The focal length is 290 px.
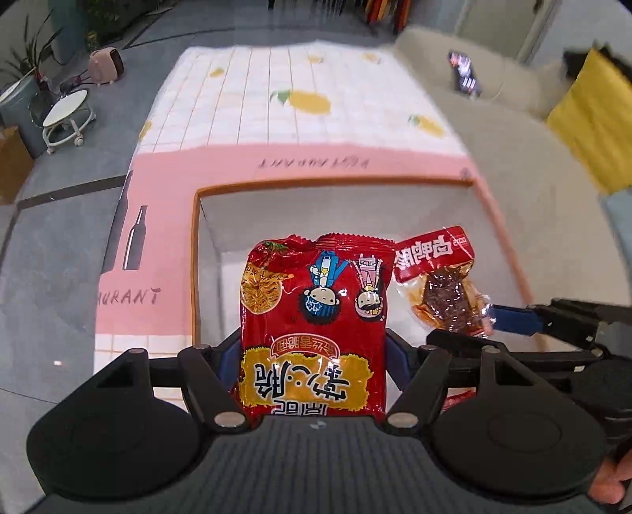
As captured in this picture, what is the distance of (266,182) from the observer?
0.246 metres

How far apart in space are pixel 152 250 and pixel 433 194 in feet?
1.104

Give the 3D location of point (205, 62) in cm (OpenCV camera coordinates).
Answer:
(-27.5, -49.7, 56.0)

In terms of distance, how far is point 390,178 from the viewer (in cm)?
26.8

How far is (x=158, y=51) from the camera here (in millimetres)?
1377

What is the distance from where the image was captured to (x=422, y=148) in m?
0.480

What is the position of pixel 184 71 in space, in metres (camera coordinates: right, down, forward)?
(-0.316, -0.458, 0.535)

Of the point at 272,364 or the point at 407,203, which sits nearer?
the point at 272,364

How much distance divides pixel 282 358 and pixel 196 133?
17.53 inches

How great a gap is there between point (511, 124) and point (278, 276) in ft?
2.709

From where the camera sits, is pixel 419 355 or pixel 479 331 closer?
pixel 419 355

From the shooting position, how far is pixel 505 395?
0.061 metres

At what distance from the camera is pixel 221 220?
0.911 ft

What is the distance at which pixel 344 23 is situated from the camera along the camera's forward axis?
1.916 metres

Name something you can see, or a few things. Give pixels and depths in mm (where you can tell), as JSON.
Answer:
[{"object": "phone", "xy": [464, 77], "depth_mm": 643}, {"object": "beige sofa", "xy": [525, 158], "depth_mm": 541}, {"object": "white stool", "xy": [65, 119]}, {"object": "open orange box", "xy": [332, 184], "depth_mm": 264}, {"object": "red noodle-snack bag", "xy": [314, 316], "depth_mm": 124}]

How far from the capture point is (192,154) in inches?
15.83

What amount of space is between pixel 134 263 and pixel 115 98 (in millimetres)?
1439

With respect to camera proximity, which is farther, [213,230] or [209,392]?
[213,230]
